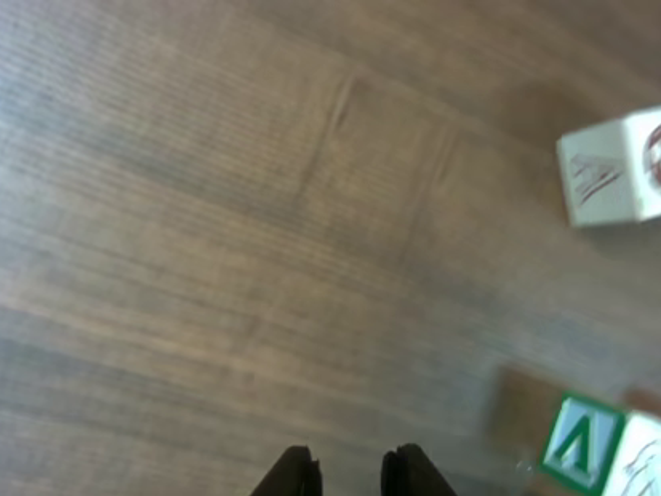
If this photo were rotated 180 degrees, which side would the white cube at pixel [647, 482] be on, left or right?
Left.
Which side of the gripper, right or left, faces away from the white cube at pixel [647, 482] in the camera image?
Left.
